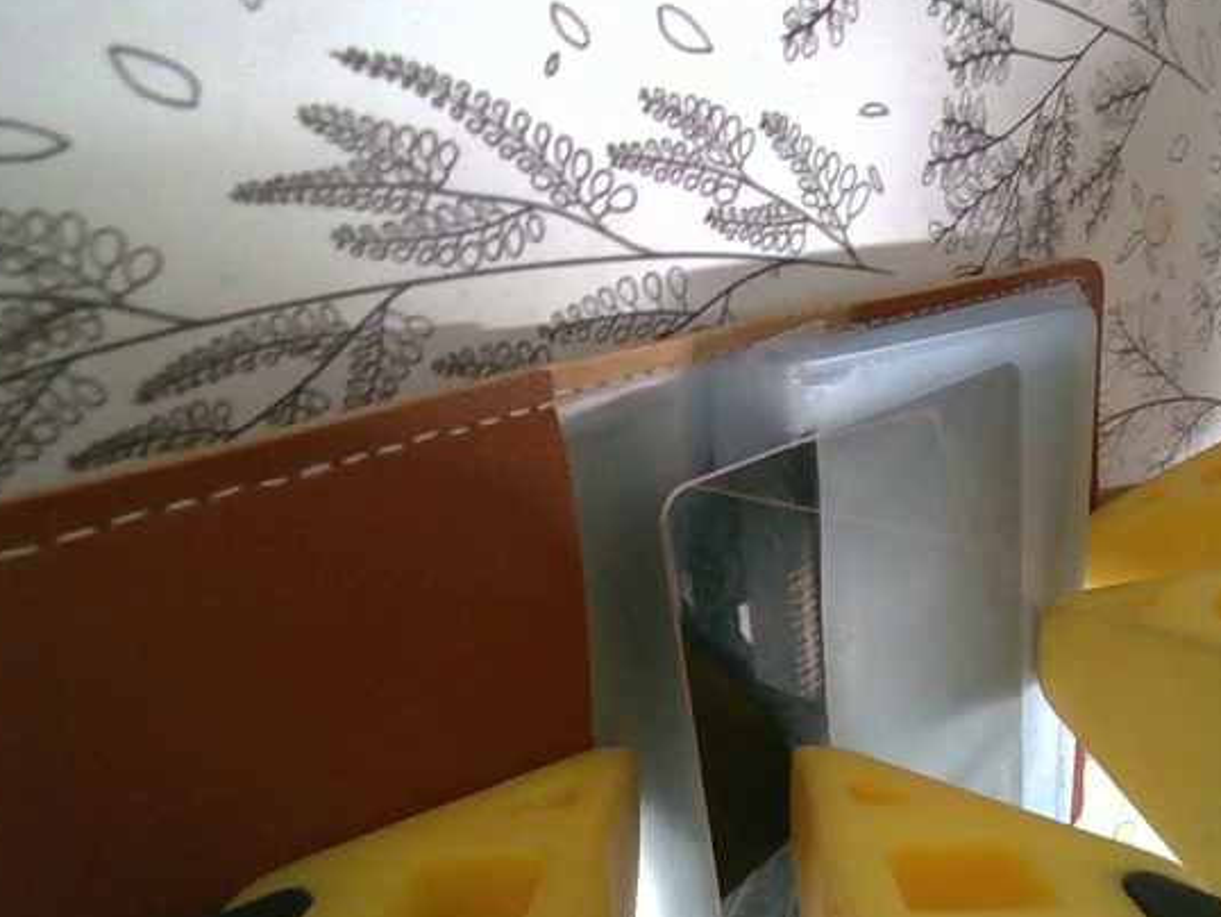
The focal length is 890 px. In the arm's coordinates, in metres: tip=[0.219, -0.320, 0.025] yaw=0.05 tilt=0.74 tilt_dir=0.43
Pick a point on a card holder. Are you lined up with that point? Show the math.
Card holder: at (262, 620)
Where the gripper would land, going straight down: (716, 785)
Offset right in the image ≈ -0.042 m
Offset up in the image ≈ 0.029 m
Image right, in the arm's axes = (cos(yaw), sin(yaw)) = (cos(0.05), sin(0.05)) = (0.999, 0.050)
Image up, in the arm's axes = (-sin(yaw), cos(yaw)) = (-0.050, 0.999)
Move = offset right × image right + offset up × image up = -0.042 × (0.999, 0.050) + 0.029 × (-0.050, 0.999) = (-0.043, 0.027) m
New position = tip + move = (0.219, -0.320) + (-0.043, 0.027) = (0.176, -0.293) m
Distance to move = √((-0.043)² + 0.027²) = 0.051 m
Lined up (within 0.02 m)? 0.051 ≥ 0.02, so no
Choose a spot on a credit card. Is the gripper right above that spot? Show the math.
Credit card: at (752, 620)
Where the gripper would land, going straight down: (716, 785)
Offset right in the image ≈ 0.003 m
Offset up in the image ≈ 0.019 m
Image right, in the arm's axes = (cos(yaw), sin(yaw)) = (cos(0.05), sin(0.05)) = (0.999, 0.050)
Image up, in the arm's axes = (-sin(yaw), cos(yaw)) = (-0.050, 0.999)
Move = offset right × image right + offset up × image up = 0.003 × (0.999, 0.050) + 0.019 × (-0.050, 0.999) = (0.002, 0.019) m
New position = tip + move = (0.219, -0.320) + (0.002, 0.019) = (0.221, -0.301) m
Distance to move = √(0.002² + 0.019²) = 0.019 m
Lined up (within 0.02 m)? 0.019 < 0.02, so yes
